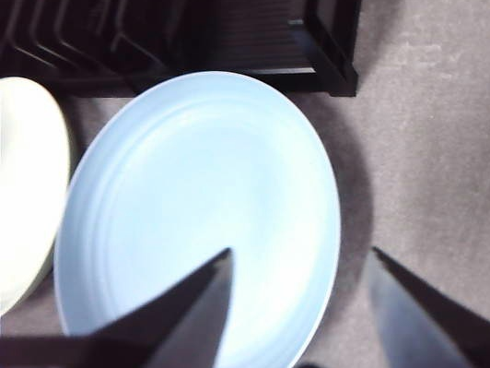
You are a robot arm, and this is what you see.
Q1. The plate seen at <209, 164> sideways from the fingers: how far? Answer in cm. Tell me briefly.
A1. 6.3 cm to the left, approximately.

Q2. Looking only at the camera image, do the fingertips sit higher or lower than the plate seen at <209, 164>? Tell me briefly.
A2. The fingertips are lower in the camera image.

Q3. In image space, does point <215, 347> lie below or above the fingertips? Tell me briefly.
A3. In the photo, point <215, 347> is below the fingertips.

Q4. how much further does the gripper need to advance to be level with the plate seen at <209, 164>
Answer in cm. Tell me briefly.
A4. Around 15.2 cm forward.

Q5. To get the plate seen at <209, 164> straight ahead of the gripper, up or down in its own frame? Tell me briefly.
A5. Shift down.

